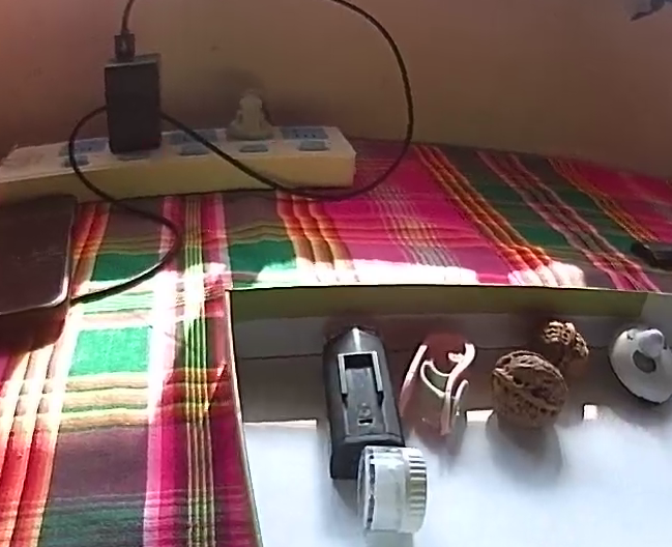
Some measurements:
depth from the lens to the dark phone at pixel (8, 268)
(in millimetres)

313

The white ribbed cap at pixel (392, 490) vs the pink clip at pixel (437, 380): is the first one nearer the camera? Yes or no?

Yes

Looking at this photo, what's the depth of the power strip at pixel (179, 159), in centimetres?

43.1

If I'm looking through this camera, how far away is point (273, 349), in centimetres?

26.8

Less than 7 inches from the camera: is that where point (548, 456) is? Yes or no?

No

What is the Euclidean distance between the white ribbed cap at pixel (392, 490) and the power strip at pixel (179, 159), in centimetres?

31.4

